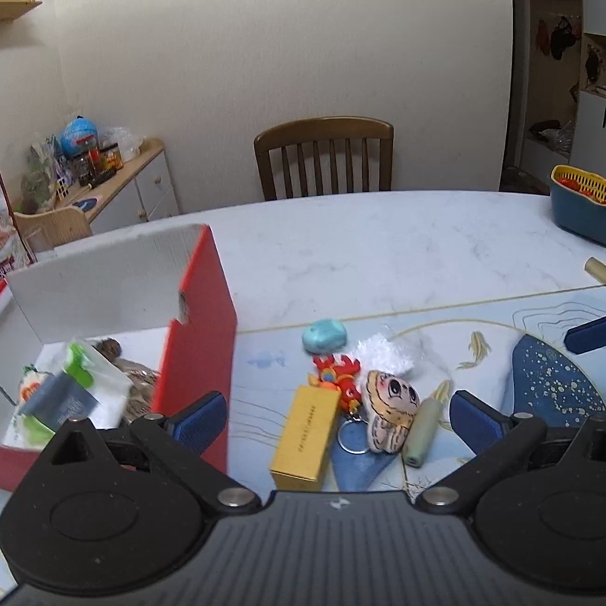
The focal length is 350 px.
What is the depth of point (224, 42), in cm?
81.9
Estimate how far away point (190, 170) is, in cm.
109.0
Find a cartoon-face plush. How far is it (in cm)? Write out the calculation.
Pixel: (389, 410)
Edge pixels: (369, 449), (398, 377)
Apparent size = √((398 − 369)² + (449 − 377)²) = 78 px
Physical size ≈ 5.4 cm
Distance = focal length × physical size ÷ apparent size = 350 × 5.4 ÷ 78 = 24.2 cm
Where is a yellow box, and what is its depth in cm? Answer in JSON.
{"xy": [303, 431], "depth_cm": 21.7}
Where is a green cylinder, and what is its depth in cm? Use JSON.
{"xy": [422, 434], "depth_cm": 22.1}
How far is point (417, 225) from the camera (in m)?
0.48
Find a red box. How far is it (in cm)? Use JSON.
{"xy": [203, 327], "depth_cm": 23.8}
